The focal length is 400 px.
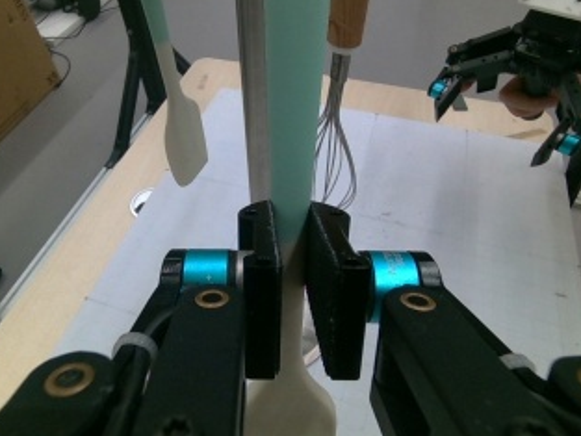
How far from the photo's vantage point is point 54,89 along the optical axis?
1.654m

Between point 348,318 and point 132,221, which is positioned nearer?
point 348,318

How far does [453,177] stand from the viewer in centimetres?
54.1

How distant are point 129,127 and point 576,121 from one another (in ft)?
4.319

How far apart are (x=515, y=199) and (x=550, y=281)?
11.2 centimetres

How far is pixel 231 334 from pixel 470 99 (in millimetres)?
689

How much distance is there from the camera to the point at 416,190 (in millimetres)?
525

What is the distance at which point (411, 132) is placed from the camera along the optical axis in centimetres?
58.9

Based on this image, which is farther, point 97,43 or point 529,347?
point 97,43

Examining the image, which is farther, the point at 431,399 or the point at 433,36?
the point at 433,36

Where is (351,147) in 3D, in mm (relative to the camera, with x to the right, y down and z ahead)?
(83, -98, 570)

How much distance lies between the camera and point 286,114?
8.3 centimetres

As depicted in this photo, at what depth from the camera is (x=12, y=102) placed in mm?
1467

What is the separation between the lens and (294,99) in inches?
3.22

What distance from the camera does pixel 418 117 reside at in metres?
0.623

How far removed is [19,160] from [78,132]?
238 mm

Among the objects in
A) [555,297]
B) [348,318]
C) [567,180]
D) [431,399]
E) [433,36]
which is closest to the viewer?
[431,399]

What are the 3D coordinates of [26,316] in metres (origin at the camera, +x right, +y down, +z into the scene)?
(-0.296, 0.111, 0.423)

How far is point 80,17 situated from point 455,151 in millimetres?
2093

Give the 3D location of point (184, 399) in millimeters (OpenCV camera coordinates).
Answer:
(-13, 22, 48)

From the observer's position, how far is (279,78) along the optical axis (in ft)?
0.265

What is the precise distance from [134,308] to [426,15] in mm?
1662

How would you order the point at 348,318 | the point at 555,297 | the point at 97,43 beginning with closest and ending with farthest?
the point at 348,318 → the point at 555,297 → the point at 97,43
